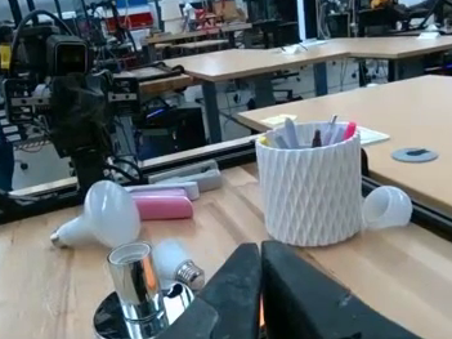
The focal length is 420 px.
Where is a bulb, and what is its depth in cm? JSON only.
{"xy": [106, 224], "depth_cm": 52.5}
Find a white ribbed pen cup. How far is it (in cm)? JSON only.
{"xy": [309, 177], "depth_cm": 45.0}
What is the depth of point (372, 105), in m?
1.035
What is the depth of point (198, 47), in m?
4.120
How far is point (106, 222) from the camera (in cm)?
52.5
